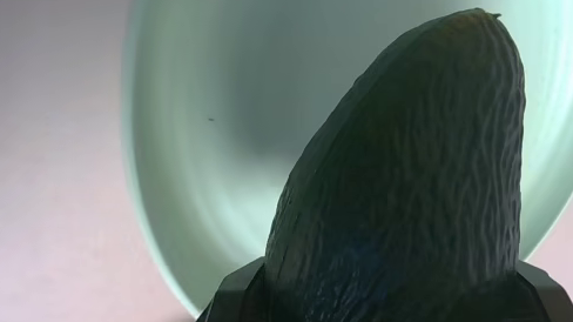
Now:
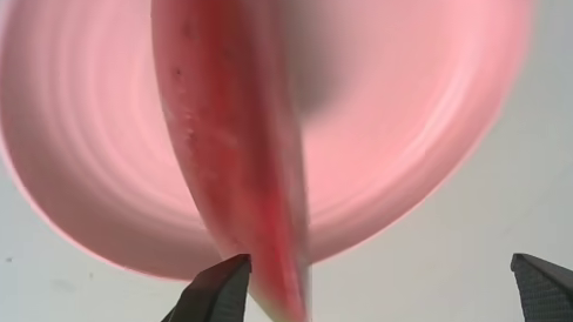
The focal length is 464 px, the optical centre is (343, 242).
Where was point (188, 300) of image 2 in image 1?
on the gripper
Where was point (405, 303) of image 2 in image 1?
out of view
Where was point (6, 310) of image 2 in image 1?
out of view
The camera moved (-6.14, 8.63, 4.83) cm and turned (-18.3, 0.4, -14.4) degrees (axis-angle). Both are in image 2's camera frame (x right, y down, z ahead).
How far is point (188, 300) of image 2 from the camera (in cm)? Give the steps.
Match in image 1: it moves with the camera, so can't triangulate
Estimated depth: about 9.5 cm
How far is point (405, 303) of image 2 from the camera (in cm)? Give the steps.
Match in image 1: out of view, so can't triangulate
Estimated depth: about 38.6 cm
